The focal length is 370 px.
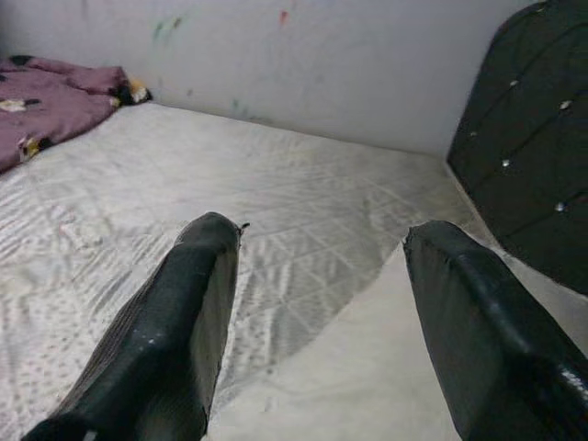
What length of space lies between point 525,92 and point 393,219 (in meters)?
0.46

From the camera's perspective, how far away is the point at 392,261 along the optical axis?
0.66 meters

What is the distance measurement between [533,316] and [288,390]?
0.36 m

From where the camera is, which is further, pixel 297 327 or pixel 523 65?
pixel 523 65

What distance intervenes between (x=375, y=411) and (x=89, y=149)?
3.342 ft

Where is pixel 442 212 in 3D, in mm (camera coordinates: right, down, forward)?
(407, -11, 1028)

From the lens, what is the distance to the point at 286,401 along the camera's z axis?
1.212 ft

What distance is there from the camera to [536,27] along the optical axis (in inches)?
37.63

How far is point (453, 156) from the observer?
51.70 inches

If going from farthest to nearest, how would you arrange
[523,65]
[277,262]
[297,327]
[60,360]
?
[523,65] → [277,262] → [297,327] → [60,360]

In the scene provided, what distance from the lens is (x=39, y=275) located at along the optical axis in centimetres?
62.0

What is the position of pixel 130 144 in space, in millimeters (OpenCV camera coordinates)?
(-487, -213, 1101)

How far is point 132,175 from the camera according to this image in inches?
37.37

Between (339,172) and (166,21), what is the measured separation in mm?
837

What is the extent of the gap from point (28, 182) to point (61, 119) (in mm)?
340

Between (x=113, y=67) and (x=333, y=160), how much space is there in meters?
0.85

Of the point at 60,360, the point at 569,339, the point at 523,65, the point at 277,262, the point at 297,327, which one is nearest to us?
the point at 569,339

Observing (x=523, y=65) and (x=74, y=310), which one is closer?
(x=74, y=310)

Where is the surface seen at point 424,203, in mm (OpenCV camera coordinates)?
(368, -38, 1060)

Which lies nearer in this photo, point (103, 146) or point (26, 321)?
point (26, 321)

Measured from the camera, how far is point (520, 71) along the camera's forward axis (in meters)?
0.98

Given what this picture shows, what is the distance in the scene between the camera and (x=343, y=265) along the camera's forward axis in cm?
76.8

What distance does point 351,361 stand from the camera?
0.40m
